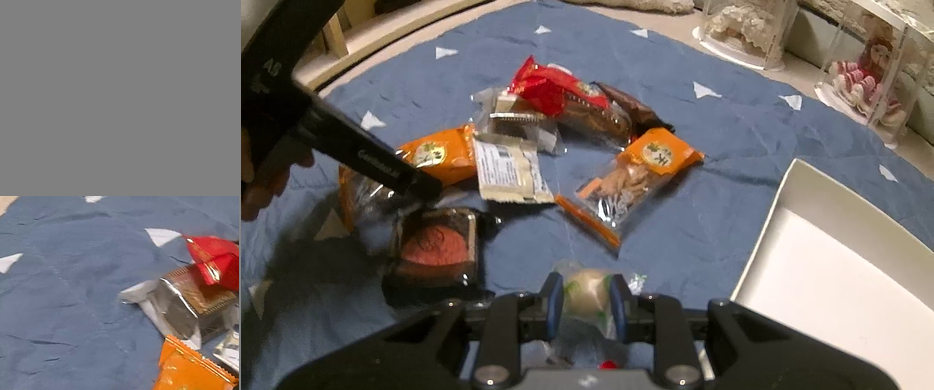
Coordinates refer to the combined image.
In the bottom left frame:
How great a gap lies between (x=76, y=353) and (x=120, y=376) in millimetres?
40

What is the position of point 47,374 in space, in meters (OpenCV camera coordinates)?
(-0.056, 0.058, 0.184)

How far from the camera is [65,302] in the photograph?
230mm

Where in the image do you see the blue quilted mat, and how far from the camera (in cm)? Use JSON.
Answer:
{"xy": [45, 312], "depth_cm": 22.4}

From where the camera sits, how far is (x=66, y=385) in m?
0.177

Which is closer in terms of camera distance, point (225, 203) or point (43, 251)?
point (43, 251)

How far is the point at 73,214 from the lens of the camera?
32.9cm

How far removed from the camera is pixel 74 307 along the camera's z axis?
0.226m

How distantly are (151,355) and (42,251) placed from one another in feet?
0.566

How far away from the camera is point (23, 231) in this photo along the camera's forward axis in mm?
314

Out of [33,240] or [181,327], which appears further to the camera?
[33,240]

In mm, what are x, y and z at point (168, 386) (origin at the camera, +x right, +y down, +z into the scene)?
(27, 51, 133)

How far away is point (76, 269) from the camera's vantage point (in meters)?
0.259

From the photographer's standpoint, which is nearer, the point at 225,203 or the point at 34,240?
the point at 34,240

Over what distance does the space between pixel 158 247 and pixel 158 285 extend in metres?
0.079

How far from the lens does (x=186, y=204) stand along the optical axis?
34.5 centimetres

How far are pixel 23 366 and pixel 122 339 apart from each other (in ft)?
0.269

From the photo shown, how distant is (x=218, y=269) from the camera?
189 millimetres
